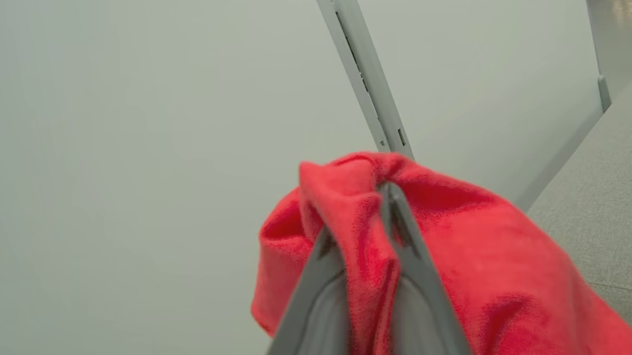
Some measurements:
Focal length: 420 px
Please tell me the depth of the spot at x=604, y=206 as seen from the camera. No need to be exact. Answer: Depth: 552mm.
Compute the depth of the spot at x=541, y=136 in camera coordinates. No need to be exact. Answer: The spot at x=541, y=136 sits about 1110mm away.
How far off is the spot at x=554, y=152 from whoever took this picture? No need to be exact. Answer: Its depth is about 1159mm.
